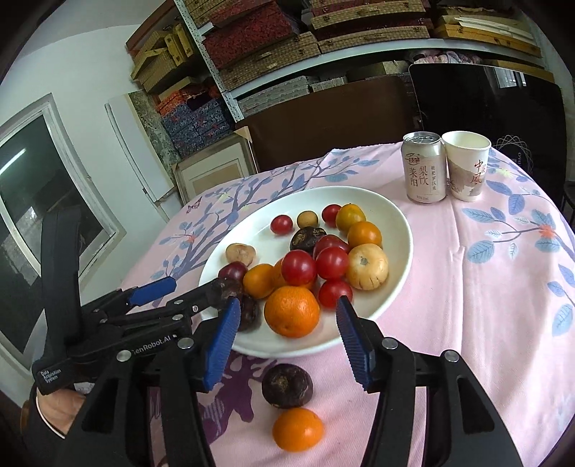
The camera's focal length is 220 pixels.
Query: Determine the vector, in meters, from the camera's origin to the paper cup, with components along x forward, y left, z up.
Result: (0.179, -0.209, 0.114)
